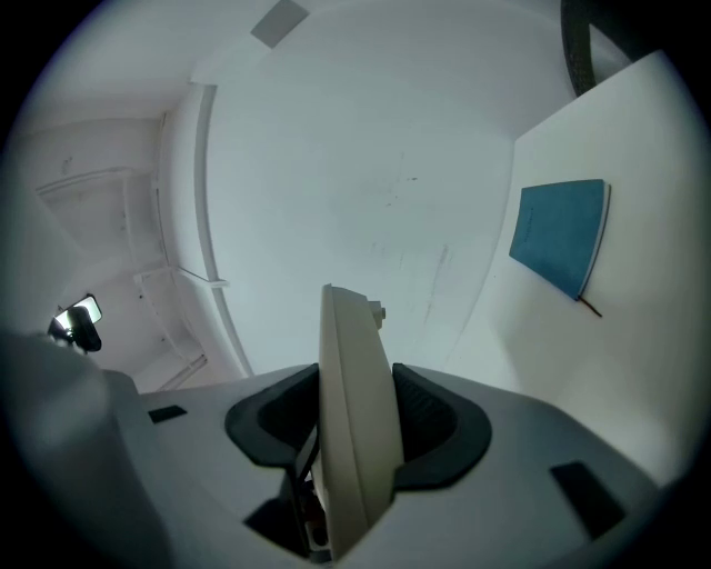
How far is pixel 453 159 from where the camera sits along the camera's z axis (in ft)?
1.120

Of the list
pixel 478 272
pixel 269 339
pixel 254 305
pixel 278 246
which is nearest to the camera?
pixel 478 272

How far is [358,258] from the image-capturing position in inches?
21.61

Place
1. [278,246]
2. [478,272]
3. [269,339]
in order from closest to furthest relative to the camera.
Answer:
[478,272]
[278,246]
[269,339]

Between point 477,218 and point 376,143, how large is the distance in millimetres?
347

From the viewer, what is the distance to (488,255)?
0.396 meters

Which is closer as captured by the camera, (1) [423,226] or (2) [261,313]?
(1) [423,226]

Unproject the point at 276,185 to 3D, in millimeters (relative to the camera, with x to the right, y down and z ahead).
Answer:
(-309, -377, 552)

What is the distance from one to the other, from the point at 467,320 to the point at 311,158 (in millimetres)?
739

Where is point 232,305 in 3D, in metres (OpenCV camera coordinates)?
(-0.881, 0.154, 1.029)

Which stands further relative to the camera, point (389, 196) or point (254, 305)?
point (254, 305)

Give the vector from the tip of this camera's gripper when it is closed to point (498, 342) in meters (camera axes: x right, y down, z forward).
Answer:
(0.325, 0.081, 0.194)

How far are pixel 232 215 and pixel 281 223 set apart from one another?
1.180 feet

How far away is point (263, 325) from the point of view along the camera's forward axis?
94.4cm

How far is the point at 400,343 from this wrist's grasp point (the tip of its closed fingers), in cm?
57.2

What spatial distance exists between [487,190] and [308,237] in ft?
1.893

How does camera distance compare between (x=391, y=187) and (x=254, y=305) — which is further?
(x=254, y=305)

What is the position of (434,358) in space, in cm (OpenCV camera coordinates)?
(30.3, 29.2, 58.7)

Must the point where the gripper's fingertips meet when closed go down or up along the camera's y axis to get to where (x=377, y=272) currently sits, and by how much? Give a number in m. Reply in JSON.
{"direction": "up", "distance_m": 0.088}

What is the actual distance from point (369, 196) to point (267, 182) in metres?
0.430

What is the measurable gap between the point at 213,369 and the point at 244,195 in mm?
3063

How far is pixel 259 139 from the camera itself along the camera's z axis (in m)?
0.499

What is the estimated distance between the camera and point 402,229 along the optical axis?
0.463 meters

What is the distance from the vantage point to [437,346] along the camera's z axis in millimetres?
563

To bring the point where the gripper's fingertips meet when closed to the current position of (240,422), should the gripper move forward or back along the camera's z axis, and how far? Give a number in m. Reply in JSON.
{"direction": "back", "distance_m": 0.063}

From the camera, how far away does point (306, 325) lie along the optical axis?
77.8 centimetres

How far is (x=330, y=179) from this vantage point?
0.478 m
